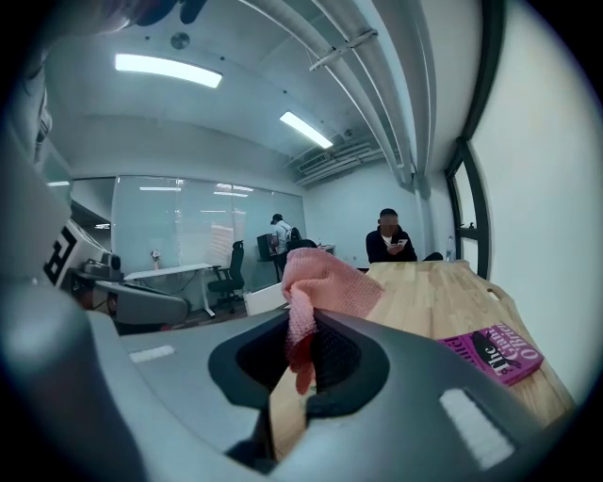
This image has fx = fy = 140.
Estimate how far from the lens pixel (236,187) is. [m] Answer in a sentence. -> From the viewpoint of this photo, pixel (236,187) is 2.84 m away.
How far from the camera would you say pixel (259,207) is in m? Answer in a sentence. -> The camera sees pixel (259,207) at a depth of 3.25 m.
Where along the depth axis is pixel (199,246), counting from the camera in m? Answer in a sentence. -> The z-distance from the camera to pixel (199,246) is 2.22 m.
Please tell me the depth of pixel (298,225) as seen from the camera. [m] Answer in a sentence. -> The distance from the camera to pixel (298,225) comes out to 4.20 m.
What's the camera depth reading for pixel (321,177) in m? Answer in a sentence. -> The depth at pixel (321,177) is 3.80 m.
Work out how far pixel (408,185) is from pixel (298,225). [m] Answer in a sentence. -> As the crow flies, pixel (408,185) to pixel (298,225) is 3.05 m.
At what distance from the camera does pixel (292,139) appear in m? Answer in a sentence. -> From the viewpoint of this photo, pixel (292,139) is 2.94 m away.
